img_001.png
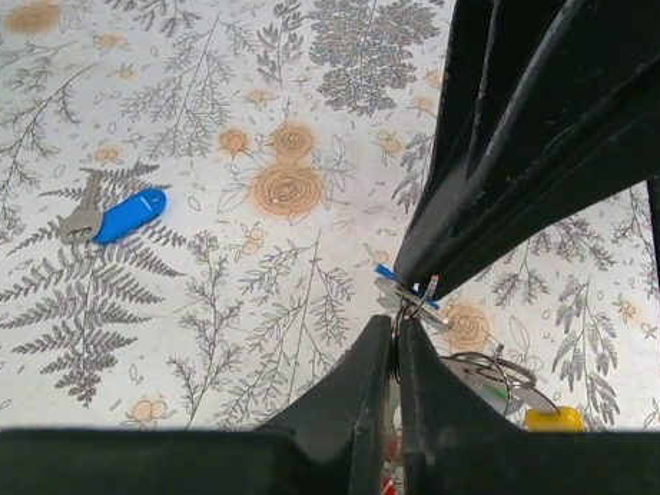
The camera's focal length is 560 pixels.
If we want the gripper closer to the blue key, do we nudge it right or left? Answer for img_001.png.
left
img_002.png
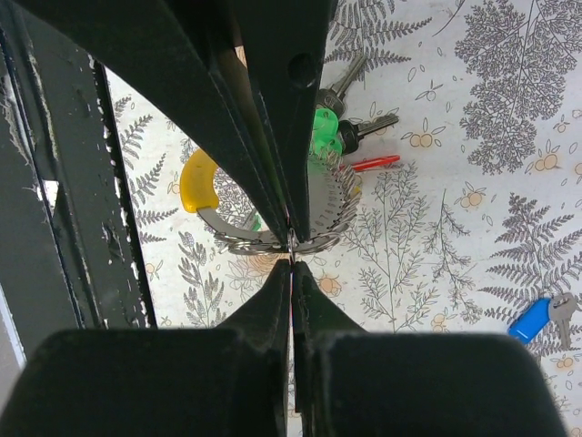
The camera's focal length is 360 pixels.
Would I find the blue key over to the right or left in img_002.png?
right
